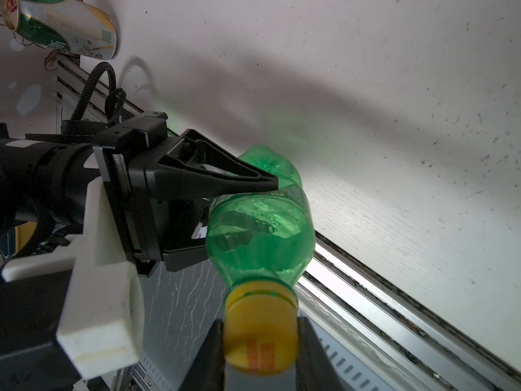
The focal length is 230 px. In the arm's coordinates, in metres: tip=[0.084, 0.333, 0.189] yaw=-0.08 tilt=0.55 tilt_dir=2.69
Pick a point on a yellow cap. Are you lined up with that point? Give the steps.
Yellow cap: pixel (261, 327)
Where the gripper would land: (262, 330)
Gap right in the image ≈ 0.006 m
Gap up in the image ≈ 0.012 m
Image right, in the arm's axes = (cos(yaw), sin(yaw)) = (cos(-0.08), sin(-0.08)) = (0.997, -0.080)
Image up, in the arm's axes = (-sin(yaw), cos(yaw)) = (0.080, 0.997)
Move = gap right * image right + gap up * image up = 0.006 * (0.997, -0.080) + 0.012 * (0.080, 0.997) = (0.007, 0.011) m
New position = tip + move = (0.084, 0.333) + (0.007, 0.011) = (0.091, 0.344) m
Distance to move = sqrt(0.007^2 + 0.011^2) = 0.013 m
Lined up (within 0.02 m)? 0.013 < 0.02, so yes
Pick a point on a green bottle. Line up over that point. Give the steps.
Green bottle: pixel (261, 230)
Where the gripper would land: (262, 330)
Gap right in the image ≈ -0.017 m
Gap up in the image ≈ 0.028 m
Image right, in the arm's axes = (cos(yaw), sin(yaw)) = (cos(-0.08), sin(-0.08)) = (0.997, -0.080)
Image up, in the arm's axes = (-sin(yaw), cos(yaw)) = (0.080, 0.997)
Move = gap right * image right + gap up * image up = -0.017 * (0.997, -0.080) + 0.028 * (0.080, 0.997) = (-0.015, 0.029) m
New position = tip + move = (0.084, 0.333) + (-0.015, 0.029) = (0.069, 0.362) m
Distance to move = sqrt((-0.015)^2 + 0.029^2) = 0.033 m
Already lined up (within 0.02 m)? 0.033 >= 0.02, so no
